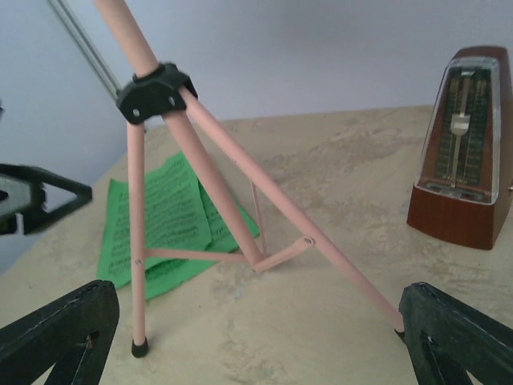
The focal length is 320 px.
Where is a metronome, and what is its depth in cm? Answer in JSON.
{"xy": [463, 160], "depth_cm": 31.0}
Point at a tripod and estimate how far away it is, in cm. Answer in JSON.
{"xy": [212, 184], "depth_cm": 29.5}
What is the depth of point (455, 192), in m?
0.330
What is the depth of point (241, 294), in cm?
40.7
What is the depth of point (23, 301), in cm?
54.2
